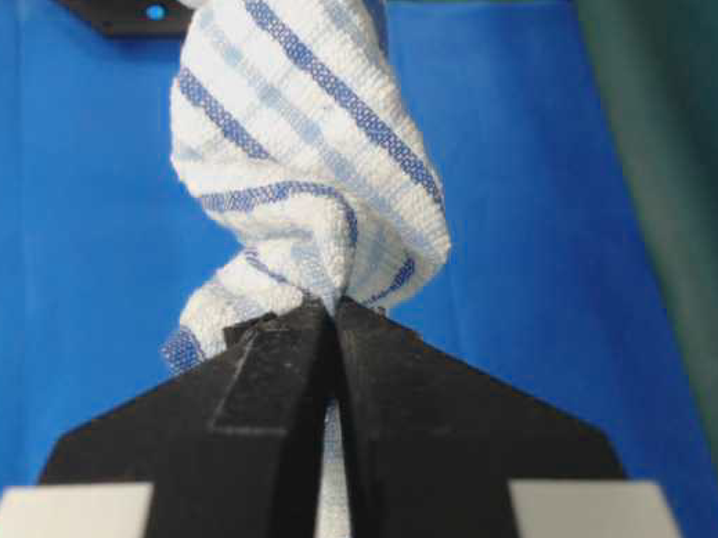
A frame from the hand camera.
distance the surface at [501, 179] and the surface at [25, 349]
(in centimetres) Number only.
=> 34.0
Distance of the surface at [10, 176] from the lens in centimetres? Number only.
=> 57.2
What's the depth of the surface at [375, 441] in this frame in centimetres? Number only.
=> 9.3
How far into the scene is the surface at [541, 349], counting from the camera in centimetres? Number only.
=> 59.3
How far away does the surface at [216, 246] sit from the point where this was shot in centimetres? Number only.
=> 58.0
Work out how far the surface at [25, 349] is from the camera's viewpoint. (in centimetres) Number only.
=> 52.7
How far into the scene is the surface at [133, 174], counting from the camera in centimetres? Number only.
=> 59.0
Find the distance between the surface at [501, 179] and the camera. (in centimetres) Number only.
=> 64.3
